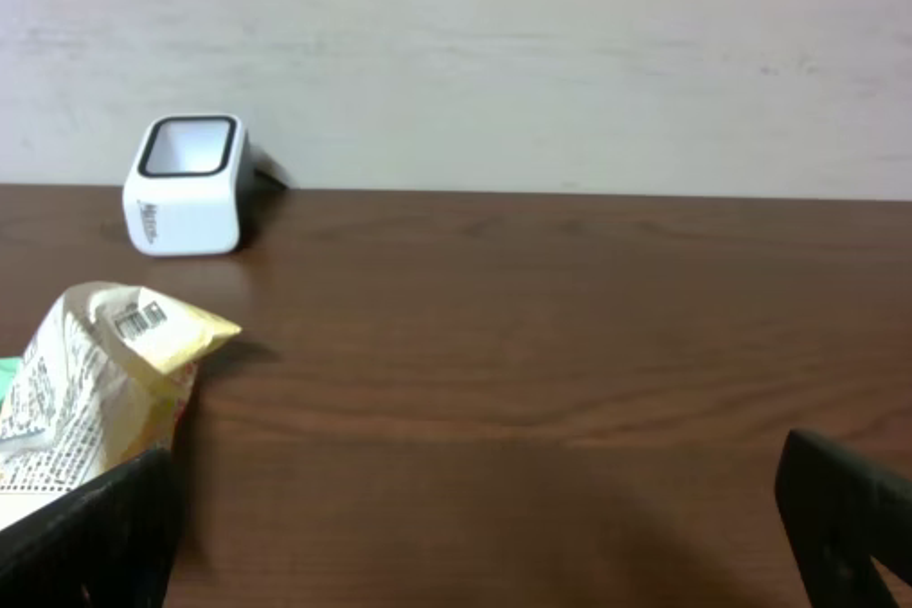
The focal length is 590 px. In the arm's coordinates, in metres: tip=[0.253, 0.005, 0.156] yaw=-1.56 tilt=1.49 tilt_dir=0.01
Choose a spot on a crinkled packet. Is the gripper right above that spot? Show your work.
Crinkled packet: pixel (103, 382)
Going straight down, the gripper lands: below the image
Gap right in the image ≈ -0.159 m
Gap up in the image ≈ 0.131 m
Image right, in the arm's axes = (cos(yaw), sin(yaw)) = (cos(-1.56), sin(-1.56)) = (0.011, -1.000)
Image up, in the arm's axes = (-sin(yaw), cos(yaw)) = (1.000, 0.011)
Move = gap right * image right + gap up * image up = -0.159 * (0.011, -1.000) + 0.131 * (1.000, 0.011) = (0.129, 0.160) m
Goal = tip + move = (0.253, 0.005) + (0.129, 0.160) = (0.382, 0.165) m
Length of the move = sqrt(0.129^2 + 0.160^2) = 0.206 m
Lined up (within 0.02 m)? 0.206 >= 0.02, so no
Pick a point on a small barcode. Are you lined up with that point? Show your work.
Small barcode: pixel (139, 321)
Going straight down, the gripper lands: below the image
Gap right in the image ≈ -0.180 m
Gap up in the image ≈ 0.199 m
Image right, in the arm's axes = (cos(yaw), sin(yaw)) = (cos(-1.56), sin(-1.56)) = (0.011, -1.000)
Image up, in the arm's axes = (-sin(yaw), cos(yaw)) = (1.000, 0.011)
Move = gap right * image right + gap up * image up = -0.180 * (0.011, -1.000) + 0.199 * (1.000, 0.011) = (0.197, 0.182) m
Goal = tip + move = (0.253, 0.005) + (0.197, 0.182) = (0.450, 0.187) m
Length of the move = sqrt(0.197^2 + 0.182^2) = 0.268 m
Lined up (within 0.02 m)? 0.268 >= 0.02, so no
